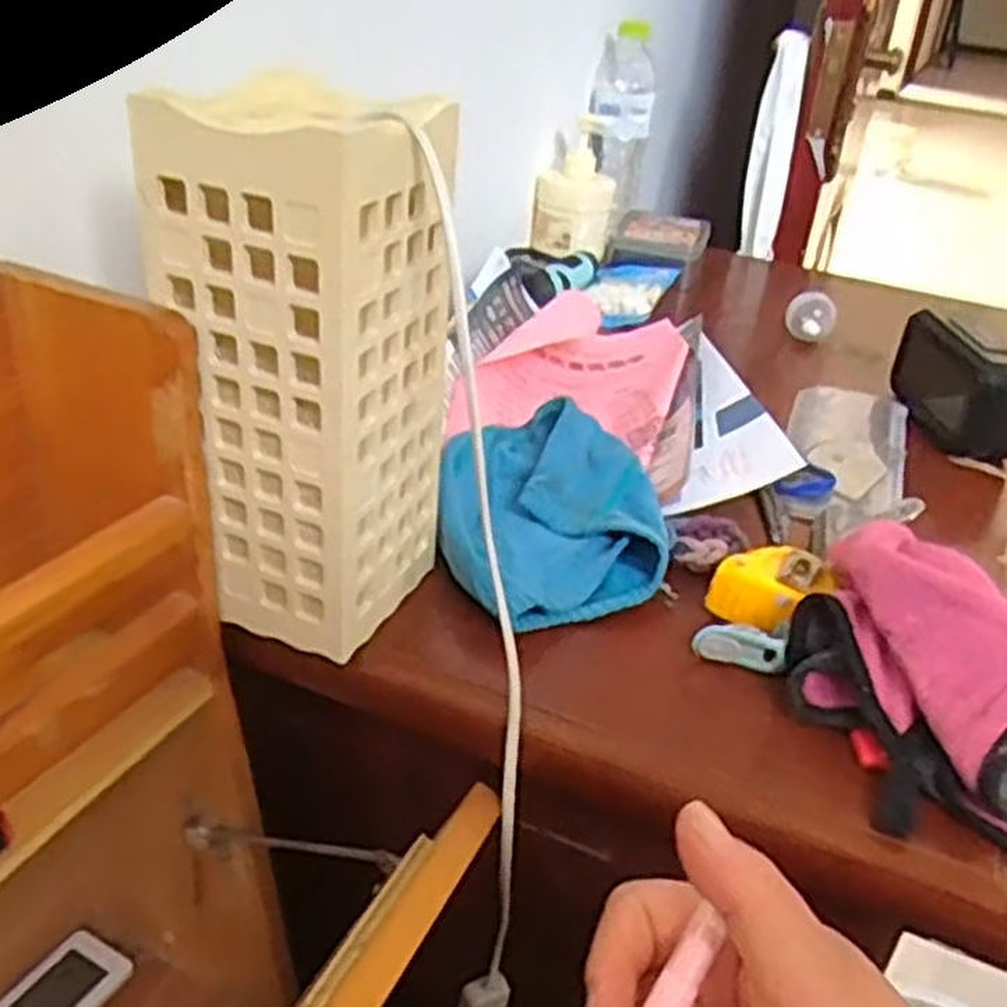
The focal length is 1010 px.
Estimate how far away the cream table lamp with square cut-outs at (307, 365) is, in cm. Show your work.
Edges: (245, 78), (344, 663)
Actual size ≈ 28.9 cm
Size in the image = √((344 − 245)² + (663 − 78)²) = 593 px
Depth = focal length × actual size / size in the image = 1010 × 28.9 / 593 = 49.2 cm
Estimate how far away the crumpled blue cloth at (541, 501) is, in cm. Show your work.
Edges: (555, 398), (555, 627)
Actual size ≈ 13.4 cm
Size in the image = 627 − 398 = 229 px
Depth = focal length × actual size / size in the image = 1010 × 13.4 / 229 = 59.1 cm
